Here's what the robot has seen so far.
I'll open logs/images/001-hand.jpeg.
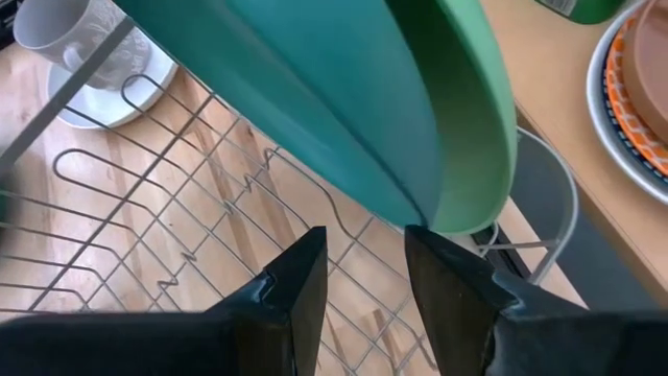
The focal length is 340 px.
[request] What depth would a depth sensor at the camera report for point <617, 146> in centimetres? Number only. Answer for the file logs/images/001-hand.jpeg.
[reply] 26.3
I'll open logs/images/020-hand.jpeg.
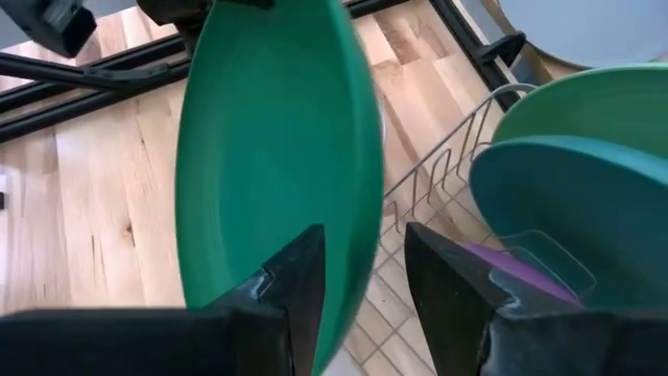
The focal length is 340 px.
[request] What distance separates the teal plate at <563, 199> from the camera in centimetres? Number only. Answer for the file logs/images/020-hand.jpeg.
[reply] 28.7
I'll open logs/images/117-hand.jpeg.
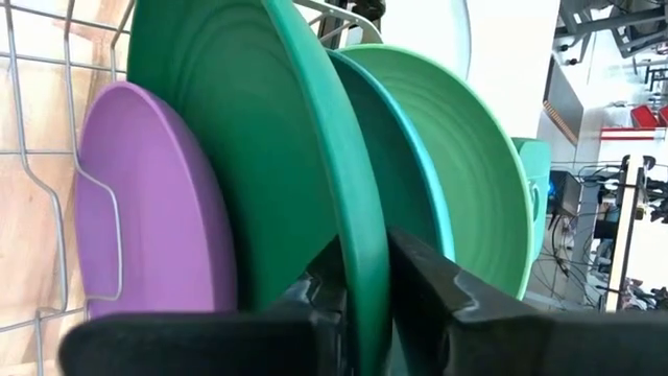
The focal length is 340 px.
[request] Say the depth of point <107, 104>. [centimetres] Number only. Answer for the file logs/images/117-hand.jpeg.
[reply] 19.7
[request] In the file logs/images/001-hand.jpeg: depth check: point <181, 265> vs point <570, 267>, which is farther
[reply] point <181, 265>
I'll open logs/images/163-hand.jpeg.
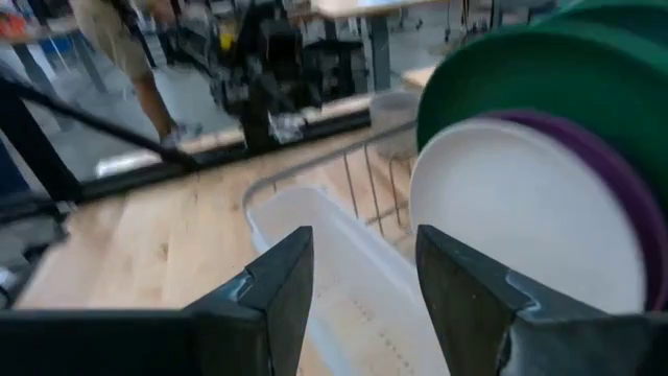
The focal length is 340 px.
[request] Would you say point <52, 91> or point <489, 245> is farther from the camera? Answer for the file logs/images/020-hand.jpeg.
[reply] point <52, 91>
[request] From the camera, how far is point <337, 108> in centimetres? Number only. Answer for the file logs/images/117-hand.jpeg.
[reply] 8.0
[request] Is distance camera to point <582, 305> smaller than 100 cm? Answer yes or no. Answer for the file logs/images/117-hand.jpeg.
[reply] no
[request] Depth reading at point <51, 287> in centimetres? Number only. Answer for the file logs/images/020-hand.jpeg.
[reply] 44.3
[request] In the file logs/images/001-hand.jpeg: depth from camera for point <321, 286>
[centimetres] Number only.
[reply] 8.8
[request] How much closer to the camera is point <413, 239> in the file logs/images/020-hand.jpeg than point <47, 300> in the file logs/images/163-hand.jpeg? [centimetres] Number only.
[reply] 35.8
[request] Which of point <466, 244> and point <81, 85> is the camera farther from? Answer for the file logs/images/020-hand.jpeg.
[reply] point <81, 85>
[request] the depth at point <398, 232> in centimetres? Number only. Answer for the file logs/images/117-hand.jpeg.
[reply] 9.7
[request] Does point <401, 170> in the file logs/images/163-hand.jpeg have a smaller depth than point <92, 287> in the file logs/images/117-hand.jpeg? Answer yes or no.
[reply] no
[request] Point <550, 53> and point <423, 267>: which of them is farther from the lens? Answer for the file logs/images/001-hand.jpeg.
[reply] point <550, 53>
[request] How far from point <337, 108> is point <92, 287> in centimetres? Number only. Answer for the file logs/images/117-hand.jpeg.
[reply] 26.3
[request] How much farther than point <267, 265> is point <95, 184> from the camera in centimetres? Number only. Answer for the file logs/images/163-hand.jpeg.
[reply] 61.5
